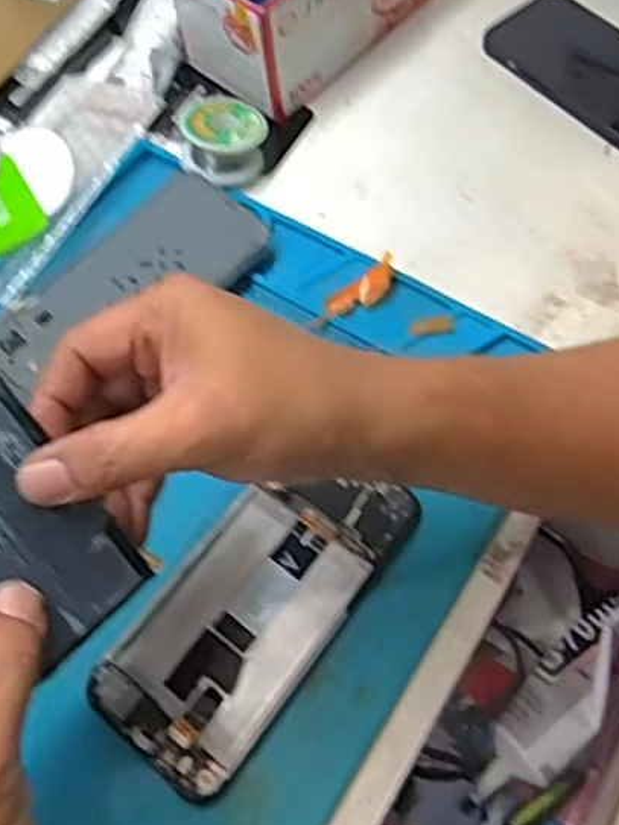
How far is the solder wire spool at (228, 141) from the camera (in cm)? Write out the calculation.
Edge pixels: (223, 95), (223, 187)
Actual size ≈ 6.0 cm
Apparent size = 187 - 95 = 92 px
Focal length ≈ 870 px
Distance from the camera = focal length * actual size / apparent size = 870 * 6.0 / 92 = 56.7 cm
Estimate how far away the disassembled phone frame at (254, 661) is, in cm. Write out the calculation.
Edge pixels: (403, 489), (176, 792)
Actual size ≈ 18.1 cm
Apparent size = sqrt((403 - 176)^2 + (792 - 489)^2) = 379 px
Distance from the camera = focal length * actual size / apparent size = 870 * 18.1 / 379 = 41.5 cm
